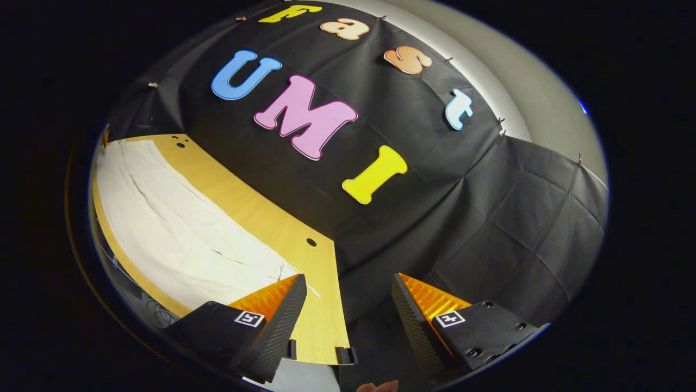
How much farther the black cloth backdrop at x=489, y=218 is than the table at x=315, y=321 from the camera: 14.4 inches.
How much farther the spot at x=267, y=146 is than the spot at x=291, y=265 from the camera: 7.6 inches.
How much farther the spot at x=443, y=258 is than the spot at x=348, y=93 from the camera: 5.1 inches.
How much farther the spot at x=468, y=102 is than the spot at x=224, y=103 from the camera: 5.9 inches.
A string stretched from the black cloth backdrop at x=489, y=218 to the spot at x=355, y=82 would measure 39.2 inches.
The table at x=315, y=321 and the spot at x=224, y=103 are 39.5 inches apart.
